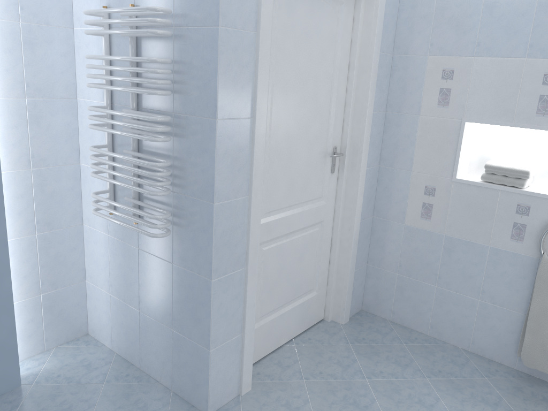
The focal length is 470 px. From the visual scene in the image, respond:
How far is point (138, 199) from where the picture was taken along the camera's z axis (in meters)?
2.20

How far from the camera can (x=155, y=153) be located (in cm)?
207

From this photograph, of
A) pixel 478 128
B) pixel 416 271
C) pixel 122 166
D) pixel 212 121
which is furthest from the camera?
pixel 416 271

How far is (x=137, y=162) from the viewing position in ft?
6.35

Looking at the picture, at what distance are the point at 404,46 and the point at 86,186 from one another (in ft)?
6.37

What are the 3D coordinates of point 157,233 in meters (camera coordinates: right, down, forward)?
(-0.53, 0.13, 2.16)

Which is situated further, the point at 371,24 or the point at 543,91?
the point at 371,24

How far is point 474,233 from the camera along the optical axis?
268 centimetres

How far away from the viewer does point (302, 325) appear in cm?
288

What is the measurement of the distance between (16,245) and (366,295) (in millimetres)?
2120

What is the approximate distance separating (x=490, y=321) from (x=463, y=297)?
0.62ft

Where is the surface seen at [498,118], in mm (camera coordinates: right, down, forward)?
(1184, -461, 2503)

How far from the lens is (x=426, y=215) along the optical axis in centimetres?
284

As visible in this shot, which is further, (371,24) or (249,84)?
(371,24)

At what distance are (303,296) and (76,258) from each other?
4.26 ft

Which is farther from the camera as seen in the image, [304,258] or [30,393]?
[304,258]

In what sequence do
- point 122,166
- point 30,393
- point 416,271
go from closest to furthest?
point 122,166 < point 30,393 < point 416,271

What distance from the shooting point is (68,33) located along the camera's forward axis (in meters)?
2.29

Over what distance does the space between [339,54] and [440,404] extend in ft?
6.12

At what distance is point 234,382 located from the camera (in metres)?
2.26

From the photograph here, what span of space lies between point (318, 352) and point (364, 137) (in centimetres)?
126

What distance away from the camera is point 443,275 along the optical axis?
2838 millimetres

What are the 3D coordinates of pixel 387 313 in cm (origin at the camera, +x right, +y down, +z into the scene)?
(75, 71, 312)
